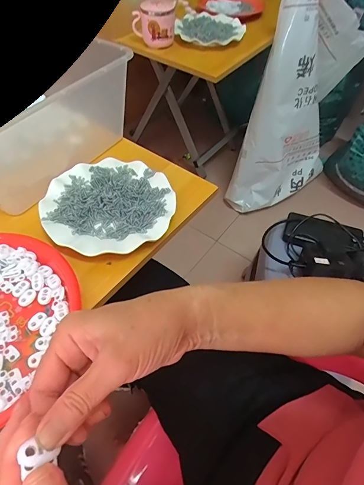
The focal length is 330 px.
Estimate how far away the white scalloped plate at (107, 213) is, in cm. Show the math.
Endpoints: (38, 207), (176, 207)
Physical size: about 19.8 cm
Size in the image = 176 - 38 = 138 px
Distance from the camera = focal length * physical size / size in the image = 330 * 19.8 / 138 = 47.3 cm
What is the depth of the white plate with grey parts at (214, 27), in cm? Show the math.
Endpoints: (174, 25), (244, 34)
Physical size: about 18.0 cm
Size in the image = sqrt((244 - 174)^2 + (34 - 25)^2) = 71 px
Distance from the camera = focal length * physical size / size in the image = 330 * 18.0 / 71 = 83.7 cm
